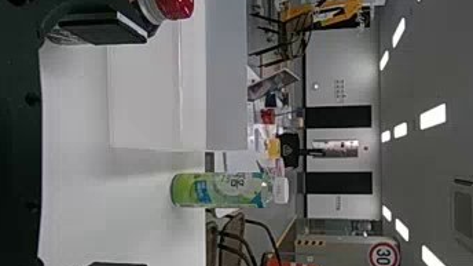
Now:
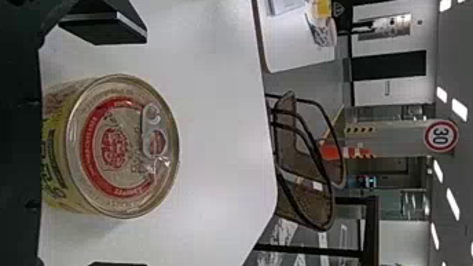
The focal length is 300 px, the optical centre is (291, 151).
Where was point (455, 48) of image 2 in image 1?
[395, 174]
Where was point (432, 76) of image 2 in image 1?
[378, 196]
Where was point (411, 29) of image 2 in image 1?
[359, 153]
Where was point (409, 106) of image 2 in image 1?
[358, 222]
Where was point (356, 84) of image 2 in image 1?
[309, 197]
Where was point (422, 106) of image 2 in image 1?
[371, 223]
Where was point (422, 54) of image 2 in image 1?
[369, 175]
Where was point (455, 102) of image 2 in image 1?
[398, 222]
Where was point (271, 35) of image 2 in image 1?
hidden
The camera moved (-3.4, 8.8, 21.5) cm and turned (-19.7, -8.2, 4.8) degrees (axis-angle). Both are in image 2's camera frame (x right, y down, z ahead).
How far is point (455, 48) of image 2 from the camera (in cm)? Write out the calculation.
In image 1: (395, 174)
Lens distortion: small
With the camera's turn undone = (395, 174) rotated by (19.7, 8.2, -4.8) degrees = (449, 55)
Parallax in y = 55 - 48 = 7 px, too small to triangulate
Estimated depth ≈ 620.2 cm
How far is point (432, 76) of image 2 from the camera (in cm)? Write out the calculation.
In image 1: (378, 196)
Lens distortion: small
With the camera's turn undone = (378, 196) rotated by (19.7, 8.2, -4.8) degrees = (428, 81)
Parallax in y = 81 - 76 = 5 px, too small to triangulate
Estimated depth ≈ 759.4 cm
